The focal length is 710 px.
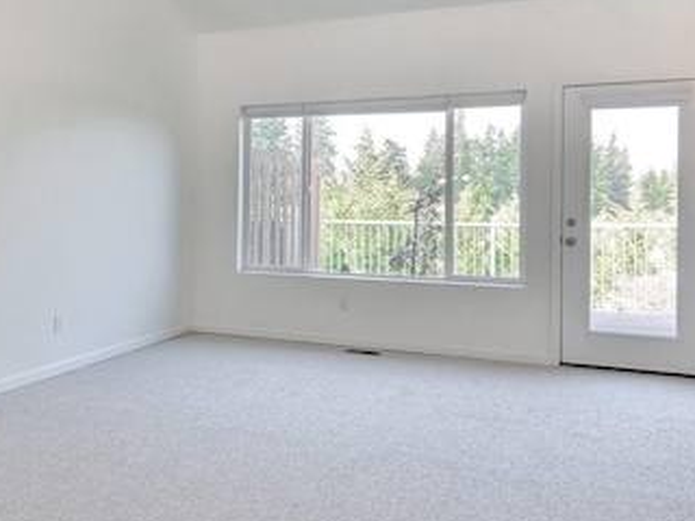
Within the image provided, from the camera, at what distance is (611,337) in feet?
17.2

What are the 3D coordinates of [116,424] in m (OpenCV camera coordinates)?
(-1.19, 0.84, 3.56)

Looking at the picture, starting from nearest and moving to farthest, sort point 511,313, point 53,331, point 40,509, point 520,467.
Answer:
point 40,509 → point 520,467 → point 53,331 → point 511,313

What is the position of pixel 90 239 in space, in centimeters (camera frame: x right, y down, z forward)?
(-181, -14, 475)

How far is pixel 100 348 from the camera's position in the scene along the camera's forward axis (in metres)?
4.93

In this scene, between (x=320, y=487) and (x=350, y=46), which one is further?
(x=350, y=46)

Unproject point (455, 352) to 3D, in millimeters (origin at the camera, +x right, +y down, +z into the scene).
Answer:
(775, 676, 5534)

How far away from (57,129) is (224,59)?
79.5 inches

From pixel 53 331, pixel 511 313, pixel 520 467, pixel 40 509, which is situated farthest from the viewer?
pixel 511 313

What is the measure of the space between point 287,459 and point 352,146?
3203 mm

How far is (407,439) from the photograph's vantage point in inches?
140

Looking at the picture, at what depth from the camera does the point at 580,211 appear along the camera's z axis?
17.1 ft

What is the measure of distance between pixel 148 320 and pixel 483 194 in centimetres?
277

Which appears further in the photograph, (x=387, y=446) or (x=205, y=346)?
(x=205, y=346)

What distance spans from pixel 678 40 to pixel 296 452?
12.4 feet

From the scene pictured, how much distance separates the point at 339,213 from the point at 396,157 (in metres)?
0.66

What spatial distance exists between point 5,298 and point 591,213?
3956mm

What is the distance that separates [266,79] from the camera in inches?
232

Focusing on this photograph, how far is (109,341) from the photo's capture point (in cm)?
503

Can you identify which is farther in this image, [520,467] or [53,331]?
[53,331]

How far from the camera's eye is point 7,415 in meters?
3.62

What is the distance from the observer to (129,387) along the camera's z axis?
425 cm

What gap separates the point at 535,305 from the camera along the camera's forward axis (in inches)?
211
